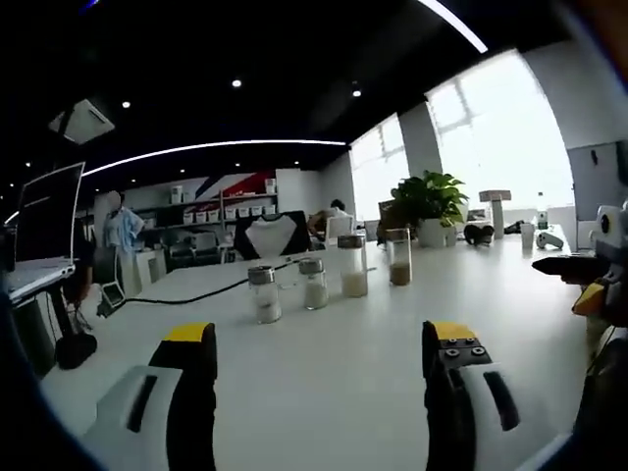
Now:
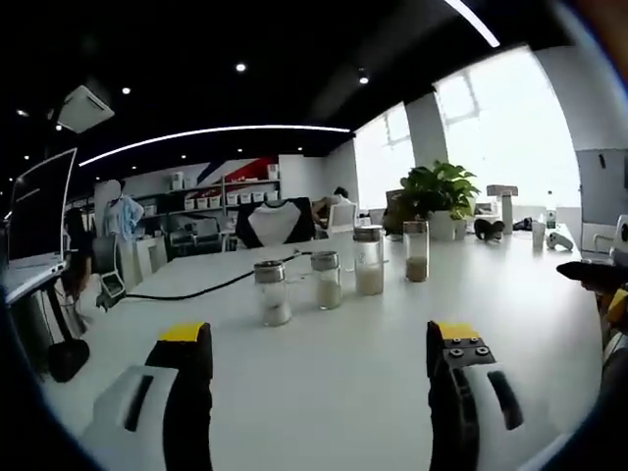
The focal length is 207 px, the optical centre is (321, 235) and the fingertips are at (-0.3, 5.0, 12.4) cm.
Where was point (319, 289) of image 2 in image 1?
[307, 292]
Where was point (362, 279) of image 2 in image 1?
[347, 282]
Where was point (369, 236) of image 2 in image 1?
[352, 243]
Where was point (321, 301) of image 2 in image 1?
[308, 302]
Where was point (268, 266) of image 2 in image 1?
[259, 269]
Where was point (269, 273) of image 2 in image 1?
[260, 275]
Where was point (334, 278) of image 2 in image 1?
[320, 281]
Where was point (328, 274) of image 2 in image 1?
[314, 277]
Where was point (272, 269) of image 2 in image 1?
[263, 272]
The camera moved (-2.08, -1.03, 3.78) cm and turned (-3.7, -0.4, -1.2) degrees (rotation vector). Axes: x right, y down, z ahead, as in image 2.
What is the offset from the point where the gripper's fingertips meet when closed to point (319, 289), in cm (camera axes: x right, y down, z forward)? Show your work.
Match in image 1: (307, 292)
Lens distortion: too large to triangulate
Depth: about 31.7 cm
Right of the camera: about -0.3 cm
Down from the camera: about 8.6 cm
From the fingertips = (right, down, depth) - fingertips = (-0.3, 8.6, 31.7) - (-0.3, 5.0, 12.4) = (0.0, 3.6, 19.3) cm
Between the fingers? no
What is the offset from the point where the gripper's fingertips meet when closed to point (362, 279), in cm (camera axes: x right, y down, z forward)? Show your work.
Match in image 1: (347, 282)
Lens distortion: small
With the camera's turn undone = (347, 282) rotated by (3.7, 0.4, 1.2) degrees = (347, 269)
Shift in x = 347 - 362 = -15 px
Pixels from centre = 347 - 321 = 26 px
Depth = (focal length * move right - pixels from centre * move ahead) / shift = (207 * (-2.08) - 26 * 3.78) / (-15) = (-430.56 - 98.28) / (-15) = -528.84 / (-15) = 35.3 cm
Right of the camera: about 7.2 cm
Down from the camera: about 7.7 cm
From the fingertips = (right, down, depth) - fingertips = (7.2, 7.7, 35.3) - (-0.3, 5.0, 12.4) = (7.5, 2.7, 22.9) cm
Between the fingers? no
